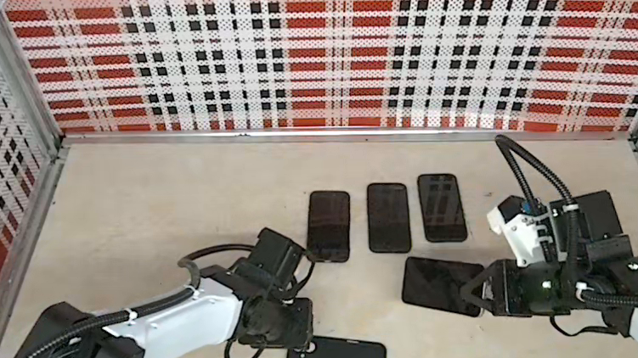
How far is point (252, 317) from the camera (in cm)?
69.2
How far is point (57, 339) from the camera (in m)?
0.479
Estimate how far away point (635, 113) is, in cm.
123.5
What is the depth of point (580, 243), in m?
0.644
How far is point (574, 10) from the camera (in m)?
1.074
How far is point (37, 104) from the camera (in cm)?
116.3
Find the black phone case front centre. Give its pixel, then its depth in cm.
(389, 224), 110.3 cm
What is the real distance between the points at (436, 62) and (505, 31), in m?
0.136
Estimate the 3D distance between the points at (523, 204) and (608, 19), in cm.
51.5
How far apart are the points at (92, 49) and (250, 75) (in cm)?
28.6
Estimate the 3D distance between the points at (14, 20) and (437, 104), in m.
0.791
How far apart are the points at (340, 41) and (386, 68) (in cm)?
10.8
